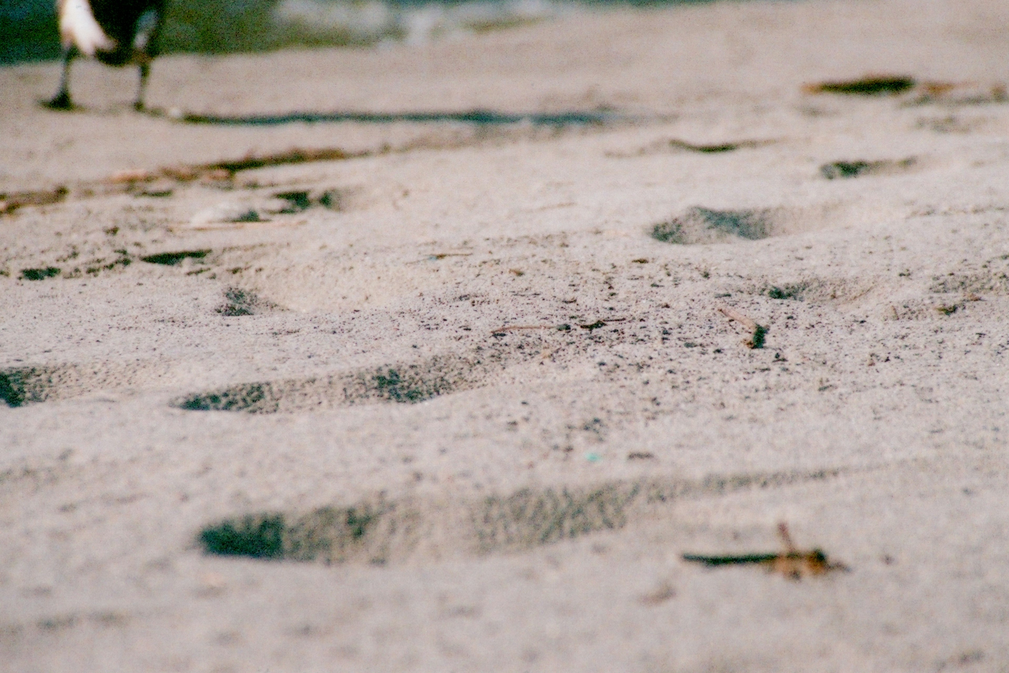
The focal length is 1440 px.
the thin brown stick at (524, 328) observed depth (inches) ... 41
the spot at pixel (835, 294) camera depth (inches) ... 44
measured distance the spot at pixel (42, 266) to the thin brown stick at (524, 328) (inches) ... 18
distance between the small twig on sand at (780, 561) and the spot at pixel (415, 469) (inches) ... 8
